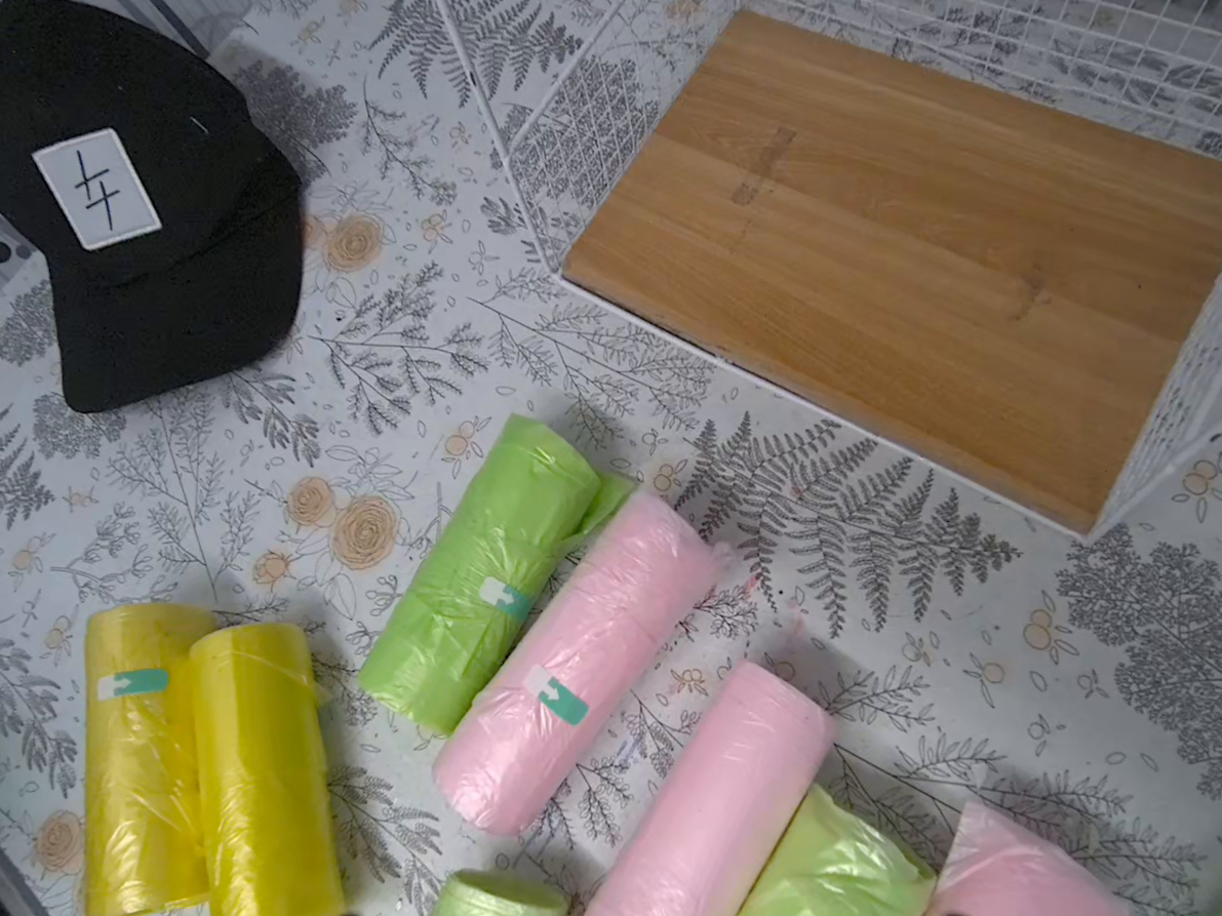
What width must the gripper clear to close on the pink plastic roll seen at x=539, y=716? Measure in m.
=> 0.047 metres
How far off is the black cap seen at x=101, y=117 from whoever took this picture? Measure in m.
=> 0.378 metres
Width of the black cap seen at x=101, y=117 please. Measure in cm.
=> 14.8 centimetres
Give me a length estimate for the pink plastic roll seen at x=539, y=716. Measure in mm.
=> 143 millimetres
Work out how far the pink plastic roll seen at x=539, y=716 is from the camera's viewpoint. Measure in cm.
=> 28.0 centimetres
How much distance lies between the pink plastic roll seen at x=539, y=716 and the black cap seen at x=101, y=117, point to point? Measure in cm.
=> 39.6 centimetres
